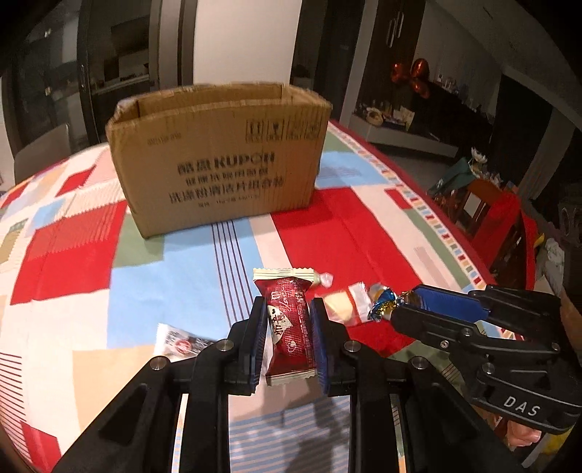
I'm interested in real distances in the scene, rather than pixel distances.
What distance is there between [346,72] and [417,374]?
300.6cm

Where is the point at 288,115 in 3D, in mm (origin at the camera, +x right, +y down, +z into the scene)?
(1, -129, 191)

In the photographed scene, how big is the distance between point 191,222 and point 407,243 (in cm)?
29.6

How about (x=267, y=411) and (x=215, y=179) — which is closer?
(x=267, y=411)

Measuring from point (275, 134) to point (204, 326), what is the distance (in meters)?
0.198

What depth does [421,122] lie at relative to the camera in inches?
87.90

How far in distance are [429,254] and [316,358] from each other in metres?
0.282

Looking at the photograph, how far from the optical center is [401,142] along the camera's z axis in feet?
7.113

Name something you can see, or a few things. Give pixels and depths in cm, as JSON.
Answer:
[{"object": "patchwork-cloth desk", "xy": [164, 280], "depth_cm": 21.0}, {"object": "open brown cardboard box", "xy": [218, 167], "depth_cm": 21.0}, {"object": "black-and-white stick packet", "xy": [182, 344], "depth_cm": 15.8}]

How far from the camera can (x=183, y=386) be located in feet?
0.211

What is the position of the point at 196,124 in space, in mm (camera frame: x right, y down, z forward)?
(-81, -110, 165)

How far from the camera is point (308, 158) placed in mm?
242

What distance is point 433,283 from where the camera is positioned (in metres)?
0.252

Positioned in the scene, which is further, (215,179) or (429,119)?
(429,119)

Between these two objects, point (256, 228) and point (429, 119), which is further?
point (429, 119)

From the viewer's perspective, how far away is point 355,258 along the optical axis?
0.264 meters

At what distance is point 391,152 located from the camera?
236.9 cm

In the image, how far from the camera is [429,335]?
9.1cm
